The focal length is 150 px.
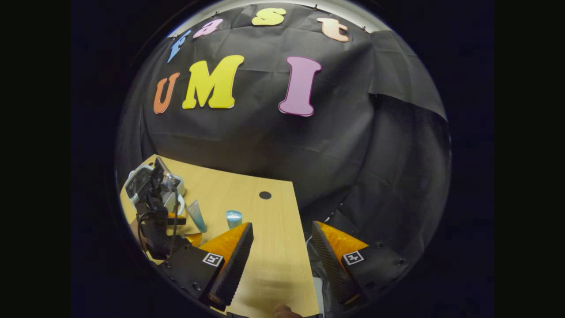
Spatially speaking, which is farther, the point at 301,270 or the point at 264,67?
the point at 264,67

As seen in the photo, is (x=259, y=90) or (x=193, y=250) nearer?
(x=193, y=250)

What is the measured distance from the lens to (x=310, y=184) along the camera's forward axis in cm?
85.5

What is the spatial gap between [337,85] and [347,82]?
72mm

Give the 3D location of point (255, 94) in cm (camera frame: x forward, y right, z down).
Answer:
(56.7, -10.9, -40.4)

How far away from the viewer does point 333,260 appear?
2.84 inches

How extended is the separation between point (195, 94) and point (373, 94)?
100.9 centimetres

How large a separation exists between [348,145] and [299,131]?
0.298 meters

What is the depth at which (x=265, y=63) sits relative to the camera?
1.623 feet

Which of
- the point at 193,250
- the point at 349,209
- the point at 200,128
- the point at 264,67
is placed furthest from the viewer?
the point at 349,209

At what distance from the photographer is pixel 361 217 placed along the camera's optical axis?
0.800 metres

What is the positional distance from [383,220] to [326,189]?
1.430ft

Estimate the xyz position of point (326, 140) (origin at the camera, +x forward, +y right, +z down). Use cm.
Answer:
(72.5, 24.9, -19.5)

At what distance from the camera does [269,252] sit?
380 millimetres

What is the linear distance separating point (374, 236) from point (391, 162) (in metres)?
0.520

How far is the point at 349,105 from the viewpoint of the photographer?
640 mm

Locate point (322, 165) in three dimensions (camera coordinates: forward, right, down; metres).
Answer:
(0.789, 0.244, -0.047)

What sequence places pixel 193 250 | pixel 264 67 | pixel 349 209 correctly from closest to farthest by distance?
pixel 193 250
pixel 264 67
pixel 349 209

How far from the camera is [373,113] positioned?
0.670 m

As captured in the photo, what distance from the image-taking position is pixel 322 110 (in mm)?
635

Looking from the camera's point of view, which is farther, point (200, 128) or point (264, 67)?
point (200, 128)

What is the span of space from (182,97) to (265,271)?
3.214ft

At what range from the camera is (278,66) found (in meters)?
0.499
